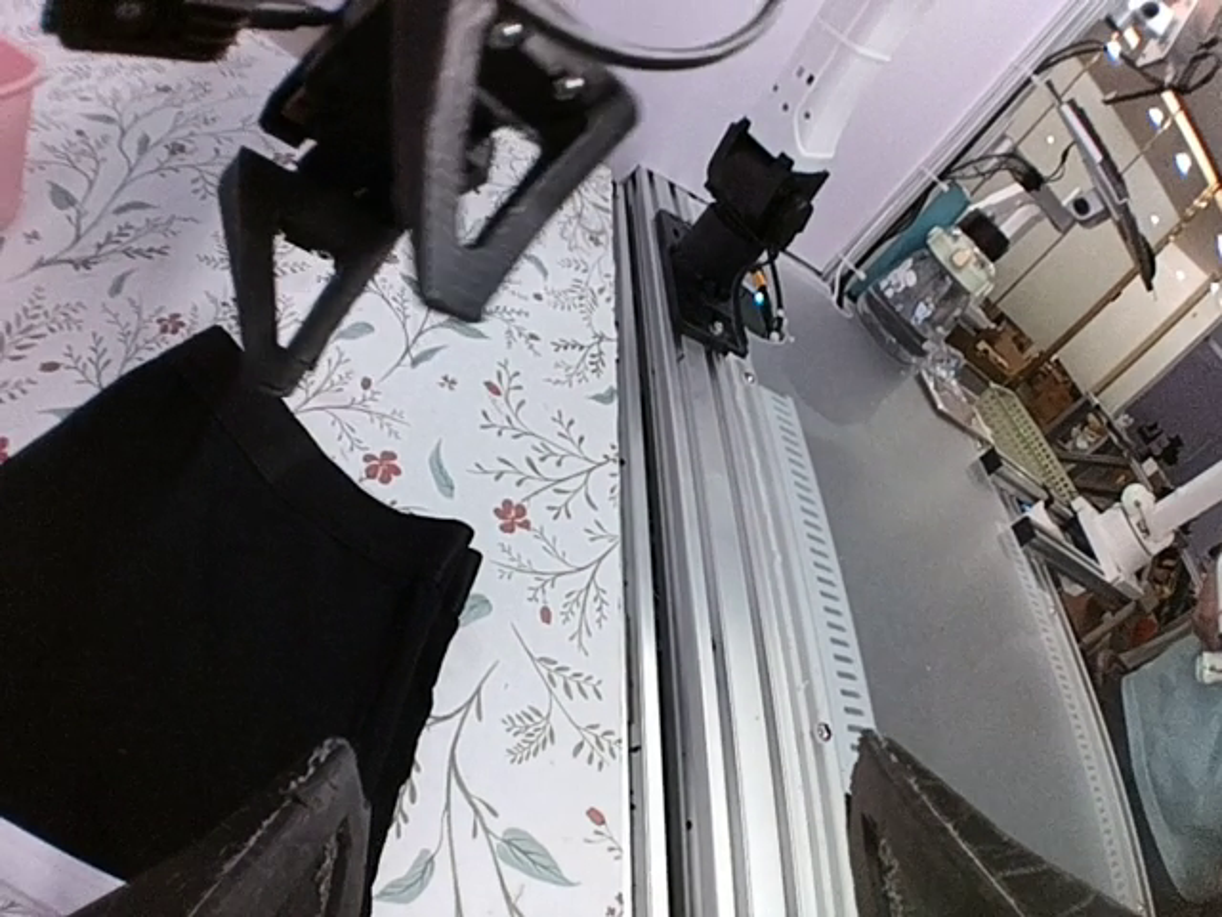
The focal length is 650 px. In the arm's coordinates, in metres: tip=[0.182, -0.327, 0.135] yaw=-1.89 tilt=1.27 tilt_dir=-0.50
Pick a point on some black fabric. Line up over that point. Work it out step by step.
Black fabric: pixel (218, 610)
Going straight down, the gripper lands at: (398, 857)
Offset right in the picture ≈ -0.077 m
Offset up in the picture ≈ 0.065 m
Picture right, in the arm's axes = (cos(yaw), sin(yaw)) = (cos(-1.89), sin(-1.89)) = (-0.314, -0.949)
Picture up, in the arm's axes = (-sin(yaw), cos(yaw)) = (0.949, -0.314)
Move = offset right * picture right + offset up * picture up = -0.077 * (-0.314, -0.949) + 0.065 * (0.949, -0.314) = (0.086, 0.053) m
Target = tip + move = (0.182, -0.327) + (0.086, 0.053) = (0.268, -0.274) m
Distance to move = sqrt(0.086^2 + 0.053^2) = 0.101 m
Already lined up (within 0.02 m)? 0.101 >= 0.02, so no
